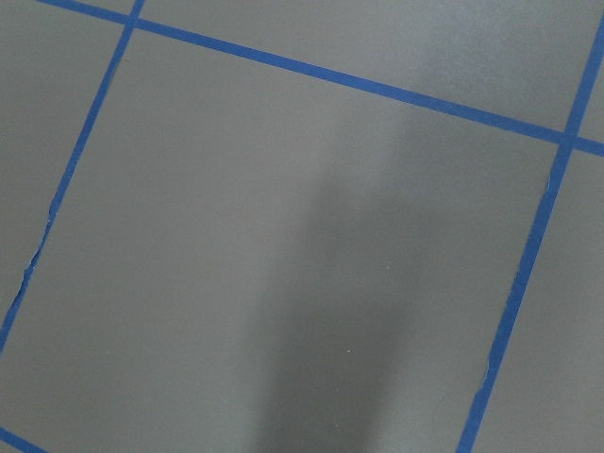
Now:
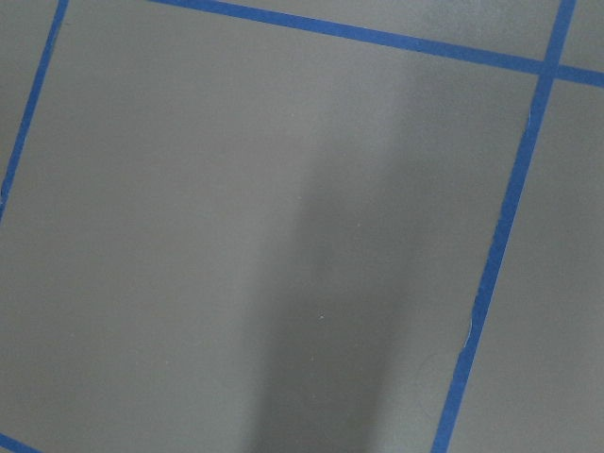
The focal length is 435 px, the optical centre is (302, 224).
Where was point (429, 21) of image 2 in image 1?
[462, 88]
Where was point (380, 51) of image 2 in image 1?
[416, 111]
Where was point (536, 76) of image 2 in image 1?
[556, 145]
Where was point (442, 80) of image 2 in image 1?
[470, 141]
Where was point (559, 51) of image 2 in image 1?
[577, 124]
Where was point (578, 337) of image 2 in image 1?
[586, 386]
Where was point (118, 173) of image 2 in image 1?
[163, 201]
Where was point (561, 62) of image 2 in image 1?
[579, 135]
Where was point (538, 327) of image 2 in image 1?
[549, 374]
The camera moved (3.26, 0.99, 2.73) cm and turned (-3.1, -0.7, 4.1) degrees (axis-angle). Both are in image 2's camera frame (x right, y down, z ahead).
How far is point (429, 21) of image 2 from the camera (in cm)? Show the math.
Same point in image 1: (462, 88)
Lens distortion: small
Corrected for the turn = (462, 88) rotated by (3.1, 0.7, -4.1) degrees = (460, 49)
Disparity in x = 460 - 429 = 31 px
Pixels from centre = 460 - 302 = 158 px
Depth = (focal length · move right - pixels from centre · move ahead) / disparity = (435 · 3.26 - 158 · 2.73) / 31 = (1418.1 - 431.34) / 31 = 986.76 / 31 = 31.8 cm
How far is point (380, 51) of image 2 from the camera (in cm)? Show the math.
Same point in image 1: (416, 111)
Lens distortion: small
Corrected for the turn = (416, 111) rotated by (3.1, 0.7, -4.1) degrees = (414, 77)
Disparity in x = 414 - 380 = 34 px
Pixels from centre = 414 - 302 = 112 px
Depth = (focal length · move right - pixels from centre · move ahead) / disparity = (435 · 3.26 - 112 · 2.73) / 34 = (1418.1 - 305.76) / 34 = 1112.34 / 34 = 32.7 cm
